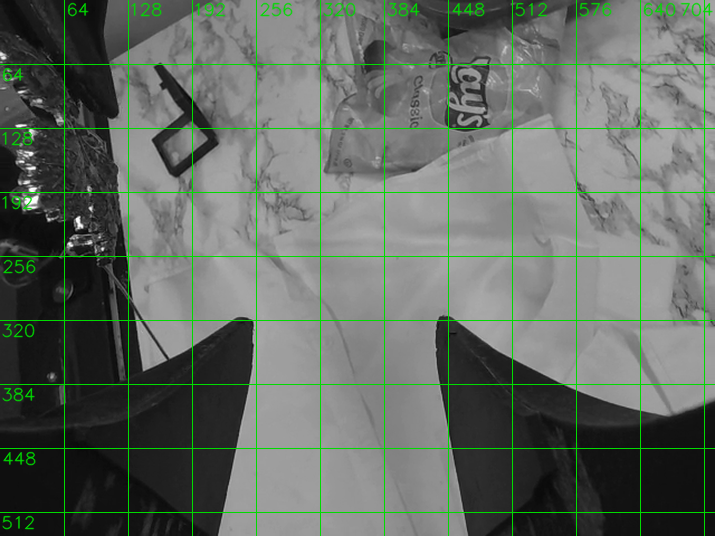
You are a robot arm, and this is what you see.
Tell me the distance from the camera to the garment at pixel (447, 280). 39.0 centimeters
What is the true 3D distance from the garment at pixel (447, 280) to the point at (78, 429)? 35.0 centimeters
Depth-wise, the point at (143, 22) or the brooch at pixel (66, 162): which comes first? the brooch at pixel (66, 162)
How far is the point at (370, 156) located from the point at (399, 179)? 4.4 centimeters
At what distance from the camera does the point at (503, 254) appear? 38.3 centimeters
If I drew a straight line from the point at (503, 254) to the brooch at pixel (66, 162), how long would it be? 35.2 centimeters
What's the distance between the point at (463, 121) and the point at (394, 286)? 16.6 centimeters
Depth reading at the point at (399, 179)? 41.5 centimeters
